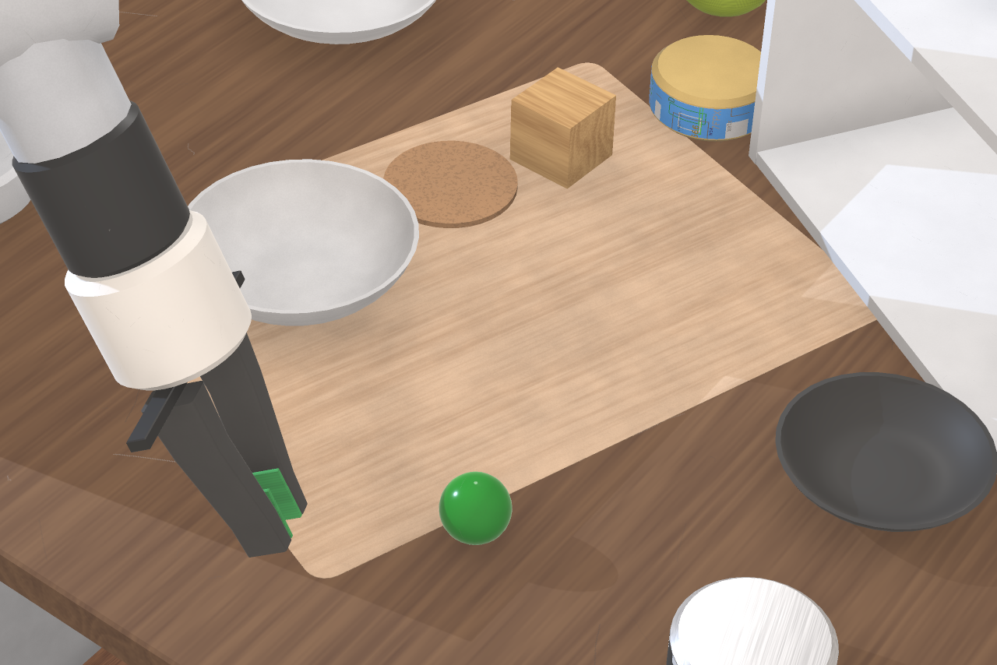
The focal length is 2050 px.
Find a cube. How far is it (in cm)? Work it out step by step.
Position in the image: (562, 127)
Endpoints: (538, 174), (585, 80)
Size in pixels = sqrt((585 - 538)^2 + (174 - 80)^2) = 105 px
Real size ≈ 7.0 cm
Depth = focal length * real size / size in pixels = 2050 * 7.0 / 105 = 136.7 cm
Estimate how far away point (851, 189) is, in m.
1.34
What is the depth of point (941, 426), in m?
1.18
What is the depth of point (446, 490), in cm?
110.3
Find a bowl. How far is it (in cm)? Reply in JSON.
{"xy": [886, 452], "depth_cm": 117.1}
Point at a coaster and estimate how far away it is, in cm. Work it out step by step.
Position in the image: (454, 183)
Endpoints: (391, 184), (517, 184)
Size in pixels = 517 - 391 = 126 px
Real size ≈ 8.3 cm
Depth = focal length * real size / size in pixels = 2050 * 8.3 / 126 = 135.0 cm
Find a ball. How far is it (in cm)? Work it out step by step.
Position in the image: (475, 508)
Endpoints: (439, 508), (511, 508)
Size in pixels = 511 - 439 = 72 px
Real size ≈ 3.9 cm
Depth = focal length * real size / size in pixels = 2050 * 3.9 / 72 = 111.0 cm
